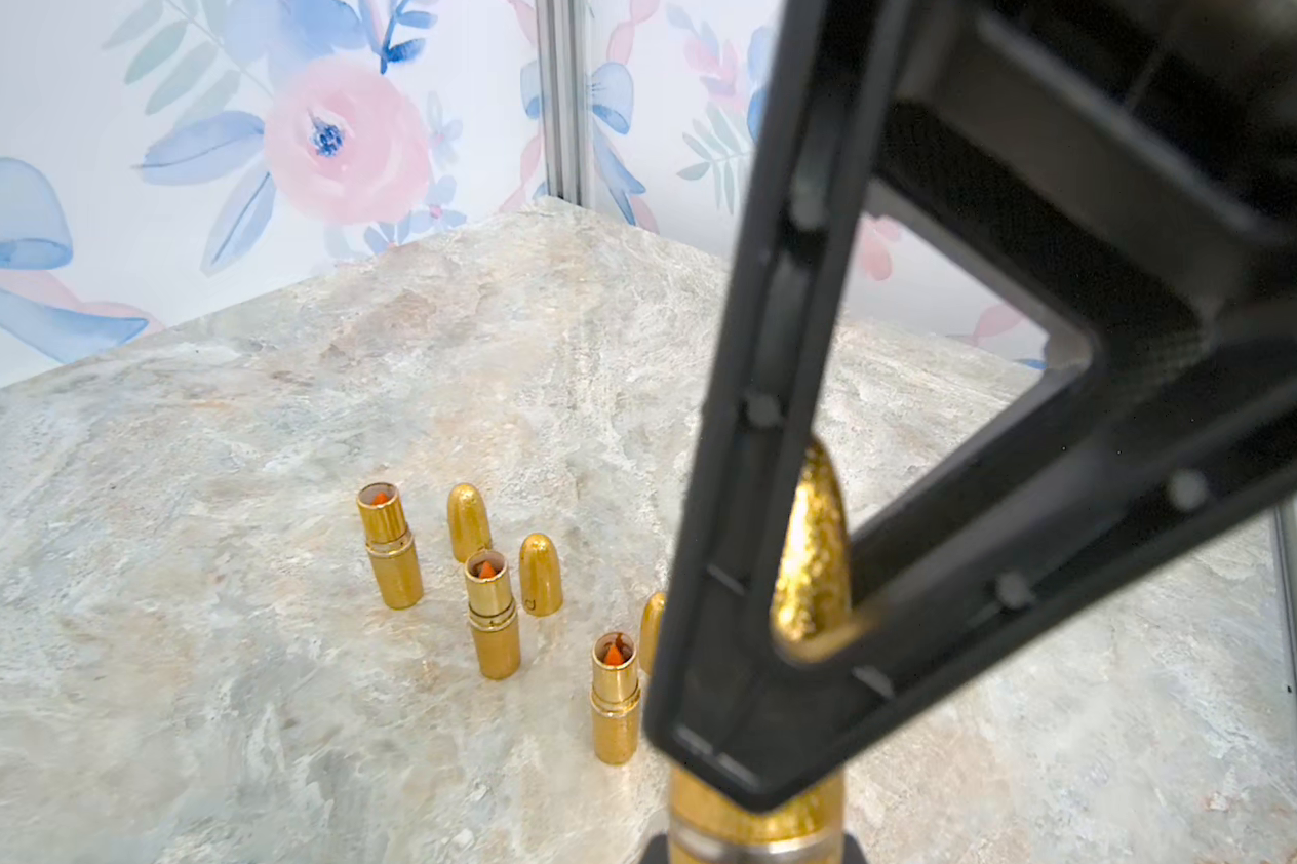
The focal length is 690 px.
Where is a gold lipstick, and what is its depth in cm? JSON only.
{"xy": [387, 533], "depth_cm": 30.4}
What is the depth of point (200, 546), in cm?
34.3
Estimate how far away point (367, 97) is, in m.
0.56
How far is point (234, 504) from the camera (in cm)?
36.6
